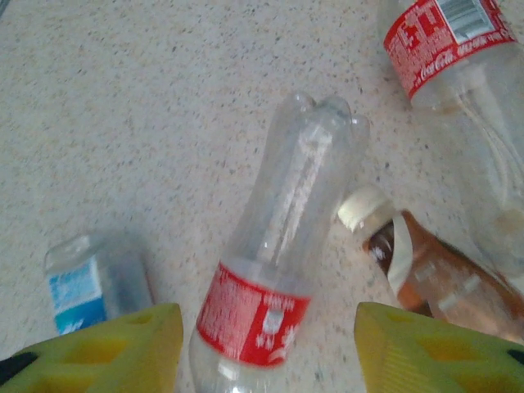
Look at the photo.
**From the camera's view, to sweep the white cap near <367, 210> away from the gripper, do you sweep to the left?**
no

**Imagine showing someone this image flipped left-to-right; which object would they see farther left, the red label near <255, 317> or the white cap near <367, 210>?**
the white cap

